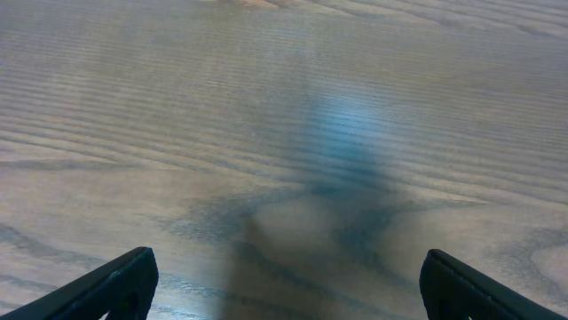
### Which is the closer of the two, the spot at (391, 90) or the spot at (203, 179)?
the spot at (203, 179)

### Which is the closer of the two, the spot at (467, 108) or the spot at (343, 263)?
the spot at (343, 263)

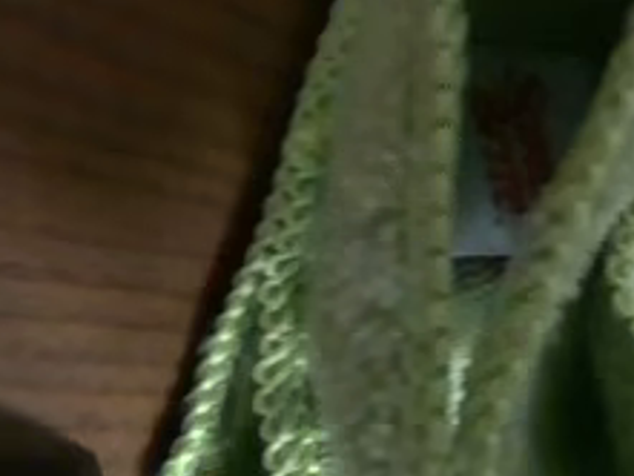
### Which is the closer of the two, the spot at (348, 162) or the spot at (27, 405)?
the spot at (348, 162)

